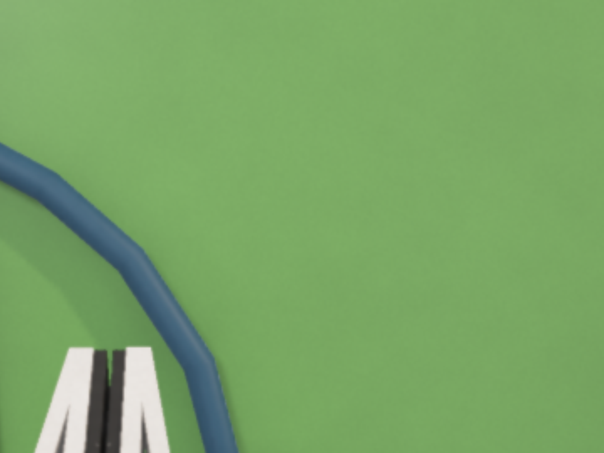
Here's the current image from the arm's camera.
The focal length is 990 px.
What is the depth value of point (326, 257)? Answer in centimetres. Roughly is fine. Just the number.

19

How far from the camera would you say point (504, 119) is? Answer in centimetres. Roughly is fine. Just the number.

19

What's the range from the camera to point (20, 165)? Answer in centimetres. Roughly is fine. Just the number.

18

Q: distance between point (452, 435) and point (326, 257)? Answer in centimetres. Roughly is fine. Just the number.

4

How far is point (81, 171) from me, looking through this camera? Answer in centimetres. Roughly is fine. Just the number.

18

Judging from the image, how far is point (504, 119) from point (20, 165)? Answer in centimetres. Roughly is fine. Just the number.

9

how far is point (463, 89) from point (564, 143) in real life
Answer in centimetres. Roughly is fine. Just the number.

2

Camera distance of point (564, 143)? Answer in centimetres. Roughly is fine. Just the number.

19

